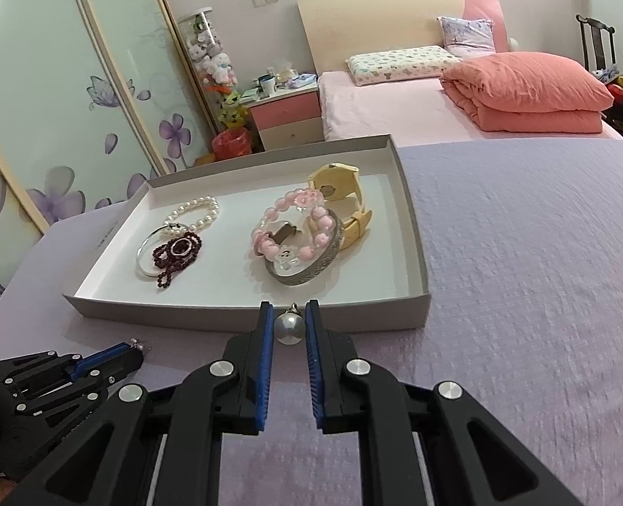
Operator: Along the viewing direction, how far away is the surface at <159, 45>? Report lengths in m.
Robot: 1.37
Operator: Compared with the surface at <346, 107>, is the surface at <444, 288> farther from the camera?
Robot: No
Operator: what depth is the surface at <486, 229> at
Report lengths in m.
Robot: 0.21
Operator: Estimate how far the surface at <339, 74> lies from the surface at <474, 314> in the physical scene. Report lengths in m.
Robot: 1.91
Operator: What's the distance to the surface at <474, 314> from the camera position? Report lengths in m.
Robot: 0.17
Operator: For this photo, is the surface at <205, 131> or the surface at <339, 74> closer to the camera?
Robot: surface at <339, 74>
